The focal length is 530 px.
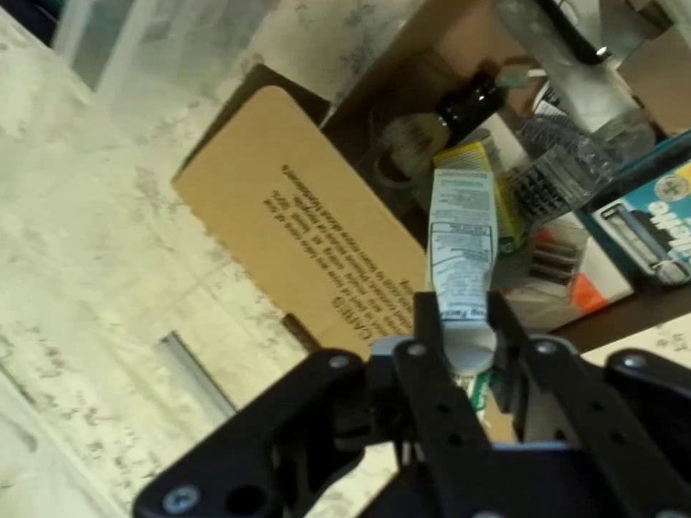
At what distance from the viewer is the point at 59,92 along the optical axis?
2.457ft

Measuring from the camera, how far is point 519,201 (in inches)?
17.61

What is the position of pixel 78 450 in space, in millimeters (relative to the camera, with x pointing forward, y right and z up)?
(1234, -614, -440)

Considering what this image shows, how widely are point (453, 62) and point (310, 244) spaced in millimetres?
236

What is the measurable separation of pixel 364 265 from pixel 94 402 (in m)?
0.980

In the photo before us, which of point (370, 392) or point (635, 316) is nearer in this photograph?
point (370, 392)

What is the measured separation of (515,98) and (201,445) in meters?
0.416

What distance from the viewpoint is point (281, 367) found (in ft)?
2.541

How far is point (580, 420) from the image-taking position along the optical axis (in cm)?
9.2

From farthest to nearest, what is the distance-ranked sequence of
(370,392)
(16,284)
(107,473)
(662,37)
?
(107,473)
(16,284)
(662,37)
(370,392)

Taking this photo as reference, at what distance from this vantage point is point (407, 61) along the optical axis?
18.12 inches

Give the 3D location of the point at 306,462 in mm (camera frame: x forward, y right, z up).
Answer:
(101, -7, -39)

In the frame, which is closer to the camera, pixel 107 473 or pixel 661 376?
pixel 661 376

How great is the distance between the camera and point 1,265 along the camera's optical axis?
1053 mm

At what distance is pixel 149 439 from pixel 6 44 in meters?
0.730

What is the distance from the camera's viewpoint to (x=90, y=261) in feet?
2.974

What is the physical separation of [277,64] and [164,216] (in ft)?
1.030

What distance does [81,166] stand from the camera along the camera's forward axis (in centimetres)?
80.4

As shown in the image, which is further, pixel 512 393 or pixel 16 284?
pixel 16 284

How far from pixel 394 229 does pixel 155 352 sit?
720 millimetres

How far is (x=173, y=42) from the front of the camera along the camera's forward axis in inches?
18.00

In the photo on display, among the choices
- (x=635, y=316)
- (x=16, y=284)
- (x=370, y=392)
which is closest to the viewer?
(x=370, y=392)

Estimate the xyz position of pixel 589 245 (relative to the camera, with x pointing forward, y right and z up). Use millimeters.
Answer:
(454, 213, 12)
